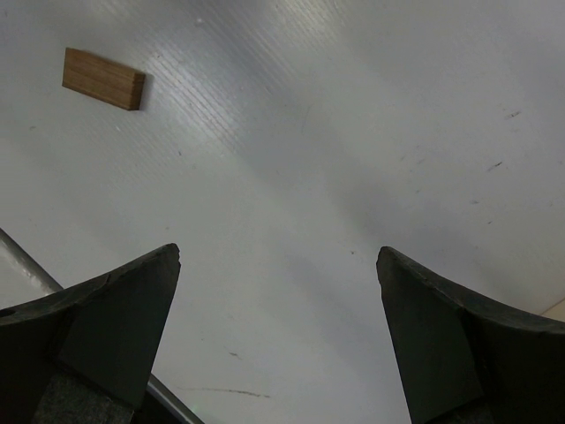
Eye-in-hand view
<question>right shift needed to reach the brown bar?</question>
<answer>no</answer>
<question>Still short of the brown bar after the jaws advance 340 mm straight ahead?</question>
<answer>no</answer>
